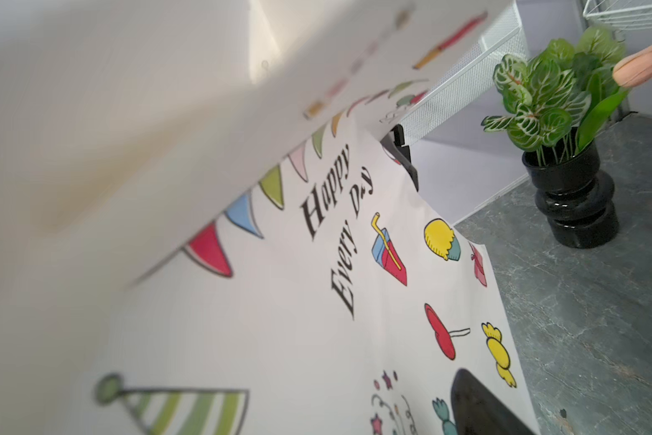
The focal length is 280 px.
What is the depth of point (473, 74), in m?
0.48
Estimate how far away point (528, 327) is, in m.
0.47
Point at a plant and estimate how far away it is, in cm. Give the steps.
Pixel: (559, 90)
Edge pixels: (513, 143), (602, 27)
Apparent size = sqrt((602 - 513)^2 + (143 - 27)^2) = 146 px
Actual size: about 19.9 cm
Depth = focal length * actual size / apparent size = 280 * 19.9 / 146 = 38.2 cm
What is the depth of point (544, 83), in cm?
38.9
